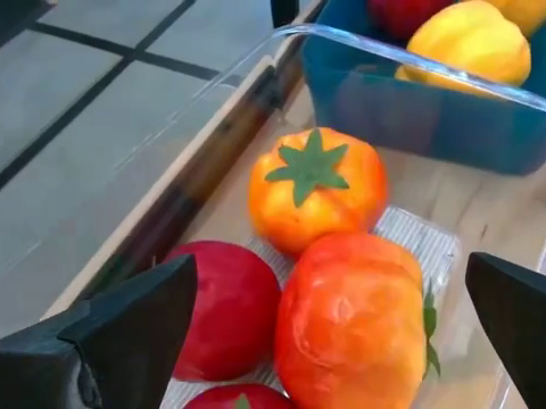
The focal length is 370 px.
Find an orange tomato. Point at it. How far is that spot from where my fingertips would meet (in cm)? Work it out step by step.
Where the fingertips would meet: pixel (332, 272), depth ≈ 11.0 cm
Orange tomato: pixel (319, 181), depth ≈ 18.5 cm
Forward = object depth − fingertip depth = 18.5 − 11.0 = 7.5 cm
Right of the fingertips ≈ 0.0 cm
Down from the fingertips ≈ -3.3 cm
Distance = √(forward² + right² + down²) = √(7.5² + 0.0² + (-3.3)²) = 8.2 cm
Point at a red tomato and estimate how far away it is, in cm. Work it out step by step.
Pixel: (228, 345)
Opposite edges: (221, 242), (229, 378)
Span in pixels = √((229 − 221)² + (378 − 242)²) = 136 px
Actual span ≈ 6.0 cm
Depth = focal length × actual span / span in pixels = 370 × 6.0 / 136 = 16.3 cm
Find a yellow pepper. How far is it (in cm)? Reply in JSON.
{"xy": [468, 39], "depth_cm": 22.9}
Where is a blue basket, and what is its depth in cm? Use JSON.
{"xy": [470, 130], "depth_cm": 23.2}
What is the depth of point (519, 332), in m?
0.09
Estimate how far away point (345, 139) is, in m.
0.20
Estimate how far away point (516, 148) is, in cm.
23.3
